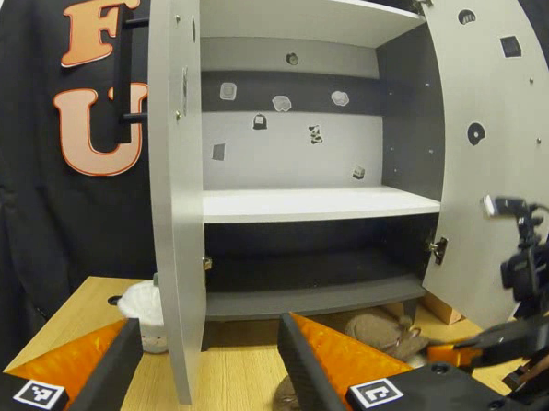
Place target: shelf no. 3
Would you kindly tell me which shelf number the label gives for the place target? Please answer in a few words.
Shelf no. 3
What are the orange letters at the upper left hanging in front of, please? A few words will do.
A black curtain
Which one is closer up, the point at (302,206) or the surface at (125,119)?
That's the surface at (125,119).
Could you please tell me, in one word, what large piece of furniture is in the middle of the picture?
Cabinet
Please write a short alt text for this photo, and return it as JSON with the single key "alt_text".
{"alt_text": "An open, empty cabinet with stickers inside, seen between orange gripper fingers in front of a black curtain."}
